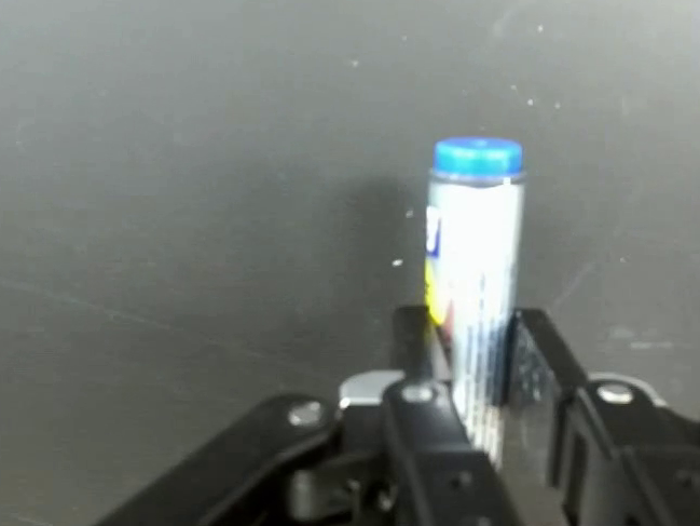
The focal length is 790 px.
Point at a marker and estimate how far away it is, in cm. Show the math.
Location: (480, 172)
Opposite edges: (425, 294), (514, 302)
Span in pixels = sqrt((514 - 425)^2 + (302 - 294)^2) = 89 px
Real span: about 1.8 cm
Depth = focal length * real span / span in pixels = 790 * 1.8 / 89 = 16.0 cm
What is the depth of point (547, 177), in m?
0.204
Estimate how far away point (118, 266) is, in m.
0.204
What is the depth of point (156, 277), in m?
0.205
